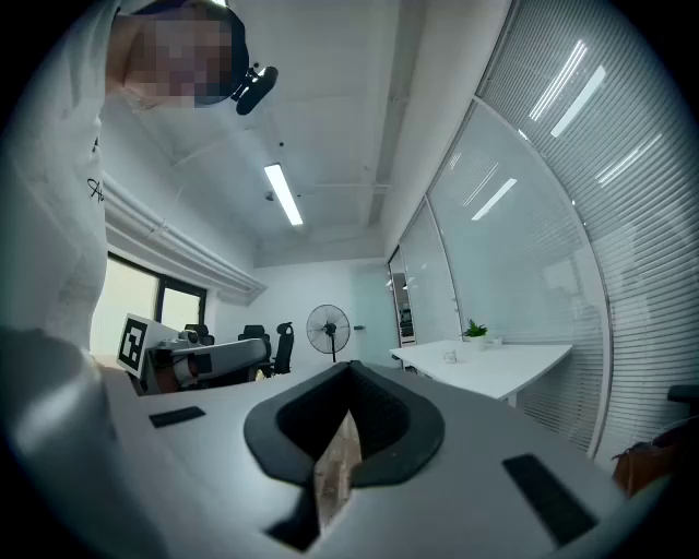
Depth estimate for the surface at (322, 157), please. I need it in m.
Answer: around 2.06 metres
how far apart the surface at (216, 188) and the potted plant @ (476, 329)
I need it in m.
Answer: around 3.64 metres
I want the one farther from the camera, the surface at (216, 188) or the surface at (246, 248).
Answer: the surface at (246, 248)
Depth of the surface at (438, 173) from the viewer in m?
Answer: around 1.29 metres
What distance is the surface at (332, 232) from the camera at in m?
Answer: around 3.68 metres
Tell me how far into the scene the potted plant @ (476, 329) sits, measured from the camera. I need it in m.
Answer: around 0.83 metres
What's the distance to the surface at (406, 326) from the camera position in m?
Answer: around 3.12 metres
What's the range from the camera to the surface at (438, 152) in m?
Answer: around 1.18 metres
